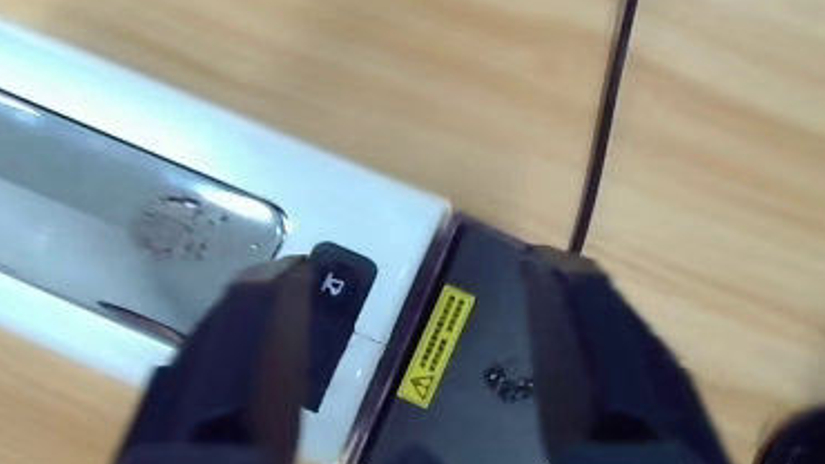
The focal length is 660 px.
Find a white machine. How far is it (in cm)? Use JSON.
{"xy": [12, 172], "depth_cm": 19.6}
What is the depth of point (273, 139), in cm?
22.0
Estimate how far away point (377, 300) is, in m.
0.19
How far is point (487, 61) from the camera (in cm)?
41.4
